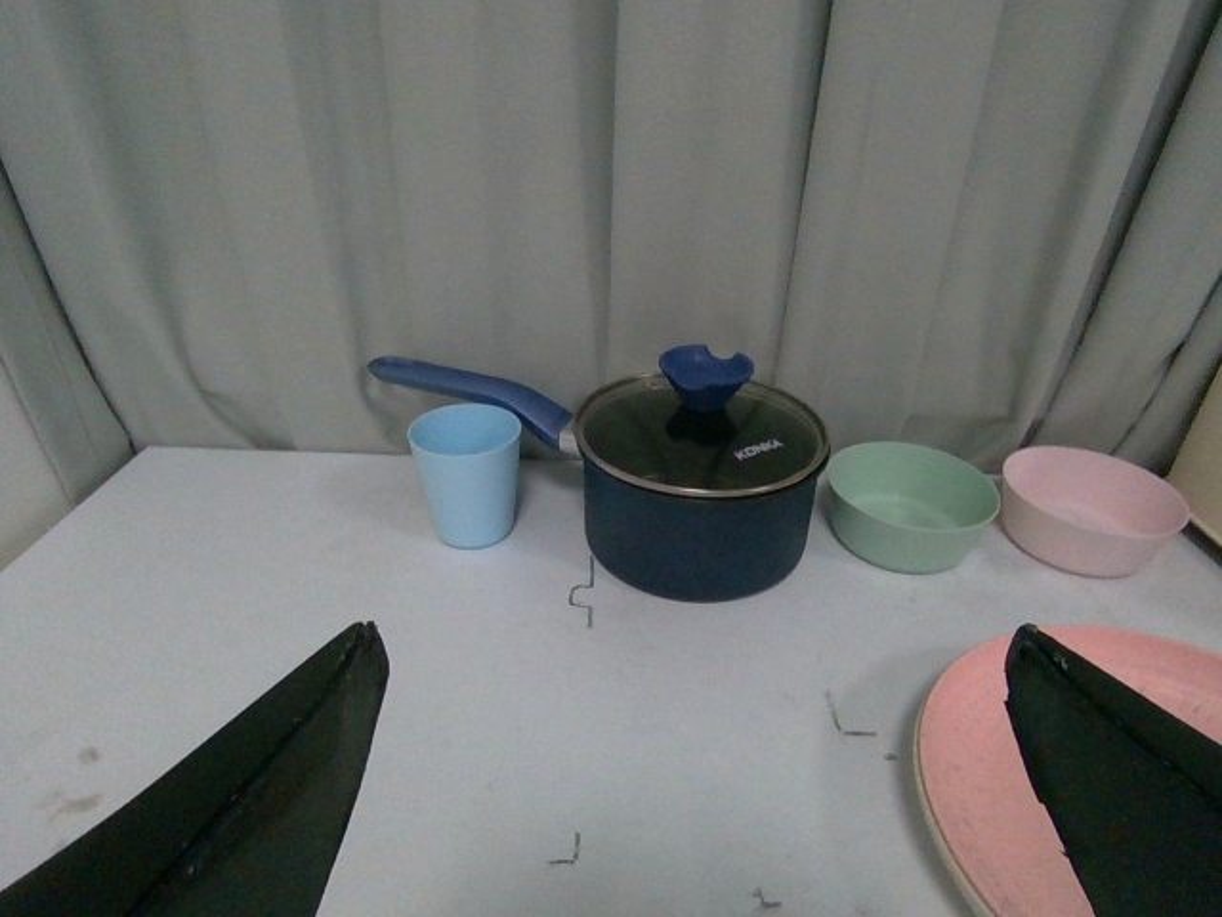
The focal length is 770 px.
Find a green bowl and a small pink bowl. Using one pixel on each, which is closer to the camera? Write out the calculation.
Green bowl: at (909, 507), depth ~ 59.3 cm
Small pink bowl: at (1051, 516), depth ~ 52.0 cm
Comparison: 52.0 < 59.3
Closer: small pink bowl
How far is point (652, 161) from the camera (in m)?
0.488
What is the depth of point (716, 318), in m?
0.558
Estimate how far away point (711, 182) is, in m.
0.499
